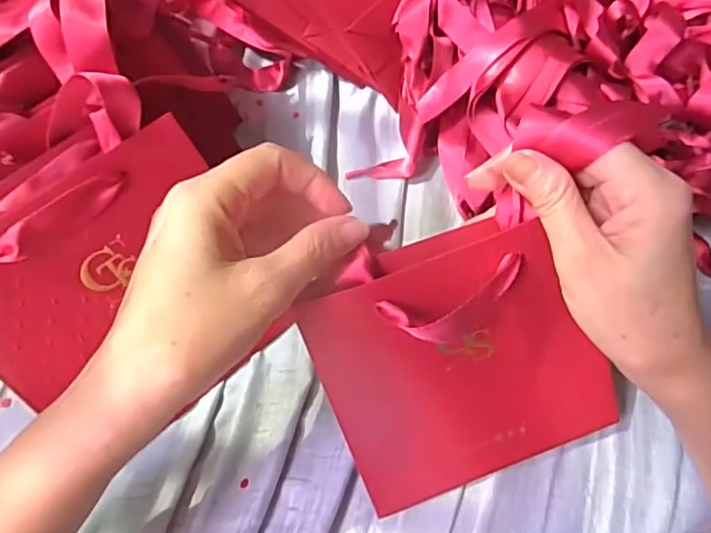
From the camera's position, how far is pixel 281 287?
0.221 meters

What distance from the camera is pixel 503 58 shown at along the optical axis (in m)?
0.358

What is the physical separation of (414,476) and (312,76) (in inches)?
11.35

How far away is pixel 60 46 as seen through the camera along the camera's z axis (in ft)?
0.926

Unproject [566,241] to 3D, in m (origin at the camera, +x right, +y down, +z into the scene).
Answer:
(0.086, -0.010, 0.226)

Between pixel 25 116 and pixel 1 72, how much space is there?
0.028m

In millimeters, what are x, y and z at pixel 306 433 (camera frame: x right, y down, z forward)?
(-27, 93, 327)

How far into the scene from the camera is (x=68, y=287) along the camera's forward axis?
11.32 inches

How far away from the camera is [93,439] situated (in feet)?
0.657

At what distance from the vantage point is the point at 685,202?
0.672 feet

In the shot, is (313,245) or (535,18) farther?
(535,18)

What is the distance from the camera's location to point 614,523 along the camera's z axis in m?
0.303

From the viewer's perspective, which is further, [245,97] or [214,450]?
[245,97]

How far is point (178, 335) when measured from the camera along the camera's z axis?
201 mm

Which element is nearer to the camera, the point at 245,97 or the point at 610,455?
the point at 610,455

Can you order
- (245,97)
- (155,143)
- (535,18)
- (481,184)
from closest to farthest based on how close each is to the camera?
(481,184)
(155,143)
(535,18)
(245,97)

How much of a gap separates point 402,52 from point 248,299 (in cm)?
24.6

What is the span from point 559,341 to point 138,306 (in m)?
0.194

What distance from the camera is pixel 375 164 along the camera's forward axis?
391 mm

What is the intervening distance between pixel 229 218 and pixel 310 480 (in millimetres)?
164

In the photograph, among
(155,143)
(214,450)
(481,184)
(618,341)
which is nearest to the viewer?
(618,341)

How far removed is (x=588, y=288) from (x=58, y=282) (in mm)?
246

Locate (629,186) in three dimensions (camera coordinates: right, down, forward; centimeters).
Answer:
(10.6, -3.1, 21.2)
